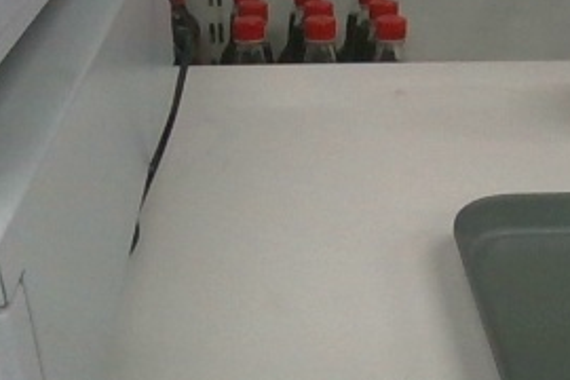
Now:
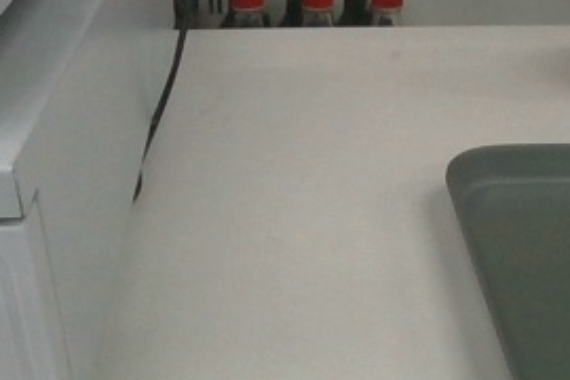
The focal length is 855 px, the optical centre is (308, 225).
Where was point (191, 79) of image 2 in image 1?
[190, 119]
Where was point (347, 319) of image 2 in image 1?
out of view
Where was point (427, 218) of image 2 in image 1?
[434, 271]
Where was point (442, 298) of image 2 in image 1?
[450, 360]
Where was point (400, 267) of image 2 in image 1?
[406, 325]
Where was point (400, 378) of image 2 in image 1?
out of view
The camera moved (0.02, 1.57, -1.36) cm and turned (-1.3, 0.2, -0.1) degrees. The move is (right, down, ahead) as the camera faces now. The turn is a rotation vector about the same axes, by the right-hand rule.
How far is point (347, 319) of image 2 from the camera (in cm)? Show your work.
In image 1: out of view, so can't triangulate
Estimated depth ≈ 33.7 cm
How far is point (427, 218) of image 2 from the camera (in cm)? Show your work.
In image 1: (434, 271)
Lens distortion: small
Without the rotation = (434, 271) rotated by (1.3, -0.2, 0.1) degrees = (431, 252)
Disparity in y = 252 - 218 = 34 px
Pixels from centre = 252 - 225 = 27 px
Depth = (focal length × move down - pixels from centre × move ahead) / disparity = (855 × 1.57 - 27 × (-1.36)) / 34 = (1342.35 - (-36.72)) / 34 = 1379.07 / 34 = 40.6 cm
